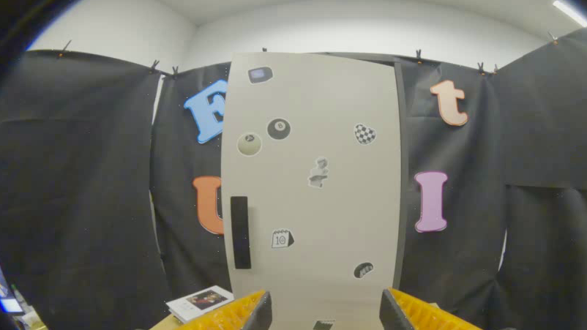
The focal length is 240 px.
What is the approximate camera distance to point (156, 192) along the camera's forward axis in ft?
3.403

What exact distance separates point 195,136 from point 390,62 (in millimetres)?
933

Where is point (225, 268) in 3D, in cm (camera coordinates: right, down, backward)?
(-32.1, 51.6, -92.8)

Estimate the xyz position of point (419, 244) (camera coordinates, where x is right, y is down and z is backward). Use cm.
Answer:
(57.3, 40.4, -90.9)

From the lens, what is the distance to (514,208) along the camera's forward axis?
0.700 meters

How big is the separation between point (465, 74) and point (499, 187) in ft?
2.299

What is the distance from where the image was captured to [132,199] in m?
0.925

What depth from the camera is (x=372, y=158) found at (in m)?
0.429

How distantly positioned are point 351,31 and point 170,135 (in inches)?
46.49

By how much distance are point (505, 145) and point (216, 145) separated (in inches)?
55.19

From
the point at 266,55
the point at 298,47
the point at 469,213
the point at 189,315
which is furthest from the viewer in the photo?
the point at 298,47

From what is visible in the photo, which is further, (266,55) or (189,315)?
(189,315)

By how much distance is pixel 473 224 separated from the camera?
82.9 centimetres

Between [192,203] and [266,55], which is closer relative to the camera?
[266,55]

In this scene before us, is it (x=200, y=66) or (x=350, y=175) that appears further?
(x=200, y=66)

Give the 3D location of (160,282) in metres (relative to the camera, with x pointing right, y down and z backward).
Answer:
(-0.722, 0.647, -0.932)

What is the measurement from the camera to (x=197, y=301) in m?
0.681

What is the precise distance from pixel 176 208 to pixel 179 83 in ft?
2.680

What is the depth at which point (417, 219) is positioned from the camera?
92.6 centimetres

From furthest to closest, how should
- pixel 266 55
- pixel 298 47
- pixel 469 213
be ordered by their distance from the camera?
pixel 298 47 → pixel 469 213 → pixel 266 55

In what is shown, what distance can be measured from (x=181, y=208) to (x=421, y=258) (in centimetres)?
116.0

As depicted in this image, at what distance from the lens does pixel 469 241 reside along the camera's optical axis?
82.3cm

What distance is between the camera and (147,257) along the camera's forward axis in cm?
91.3
